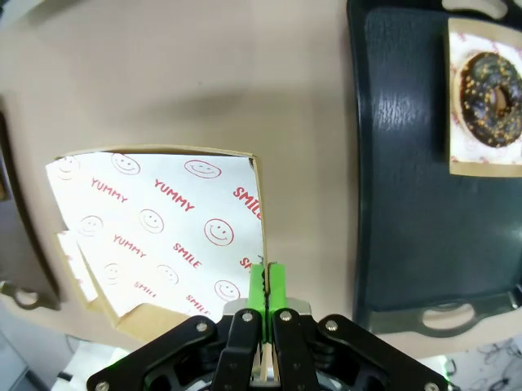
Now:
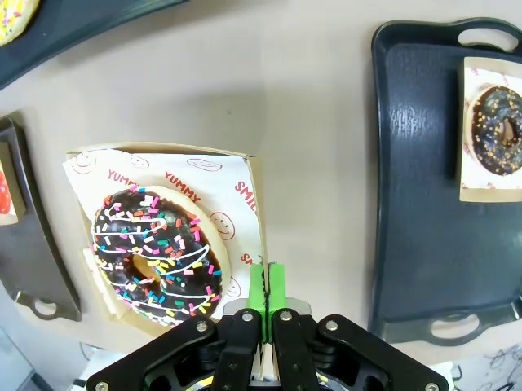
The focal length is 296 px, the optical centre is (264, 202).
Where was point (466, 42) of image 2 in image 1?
[451, 7]
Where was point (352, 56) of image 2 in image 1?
[327, 21]
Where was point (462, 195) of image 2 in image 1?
[452, 168]
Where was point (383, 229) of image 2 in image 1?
[366, 207]
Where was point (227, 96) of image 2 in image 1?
[196, 67]
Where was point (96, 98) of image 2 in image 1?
[68, 77]
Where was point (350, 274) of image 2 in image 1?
[331, 258]
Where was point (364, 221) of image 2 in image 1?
[345, 199]
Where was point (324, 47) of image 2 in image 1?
[296, 13]
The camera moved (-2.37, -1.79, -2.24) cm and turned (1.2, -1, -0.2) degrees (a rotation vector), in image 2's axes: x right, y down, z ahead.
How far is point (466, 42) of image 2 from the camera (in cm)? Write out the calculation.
In image 1: (451, 7)
Lens distortion: too large to triangulate
Depth by eye ≈ 22.4 cm
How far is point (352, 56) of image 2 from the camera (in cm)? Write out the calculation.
In image 1: (327, 21)
Lens distortion: too large to triangulate
Depth by eye ≈ 25.7 cm
